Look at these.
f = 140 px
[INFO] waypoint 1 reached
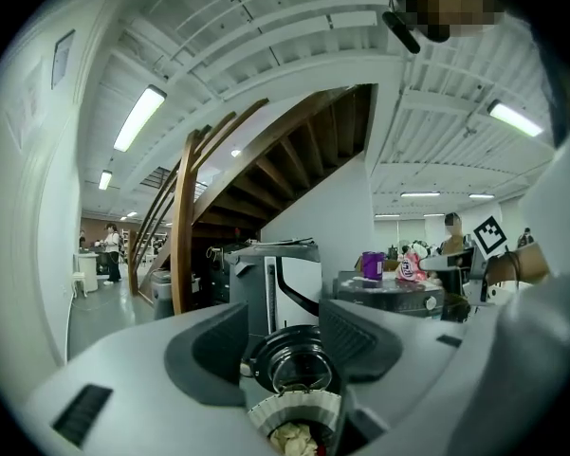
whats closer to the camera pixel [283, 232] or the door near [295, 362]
the door near [295, 362]
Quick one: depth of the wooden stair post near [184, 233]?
~1.20 metres
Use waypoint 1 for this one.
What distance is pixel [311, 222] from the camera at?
~2.13 metres
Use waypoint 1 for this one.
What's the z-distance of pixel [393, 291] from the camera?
~0.58 metres
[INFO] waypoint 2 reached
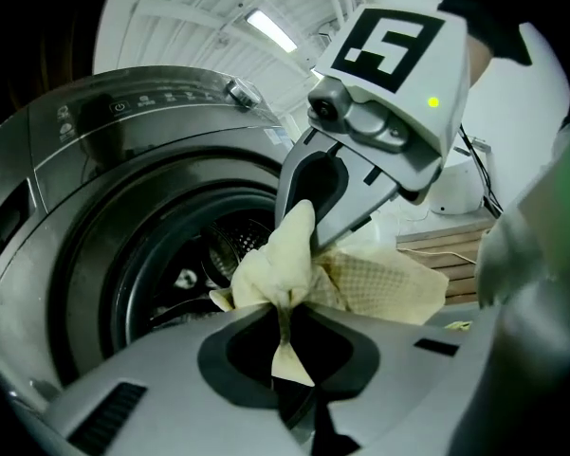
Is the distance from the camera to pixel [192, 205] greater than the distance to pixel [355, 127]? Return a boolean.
true
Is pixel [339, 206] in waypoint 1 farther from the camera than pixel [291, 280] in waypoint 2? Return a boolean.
true
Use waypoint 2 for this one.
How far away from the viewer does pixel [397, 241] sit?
~0.91 metres
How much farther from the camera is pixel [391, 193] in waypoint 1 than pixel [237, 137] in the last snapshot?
3.52 metres
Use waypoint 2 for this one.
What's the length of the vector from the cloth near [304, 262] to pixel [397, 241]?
~1.16 metres
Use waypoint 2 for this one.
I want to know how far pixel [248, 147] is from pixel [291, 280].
~0.17 metres
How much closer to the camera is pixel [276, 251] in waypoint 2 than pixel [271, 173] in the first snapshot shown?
1.29 metres
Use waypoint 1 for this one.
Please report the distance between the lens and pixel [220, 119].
~1.21 metres
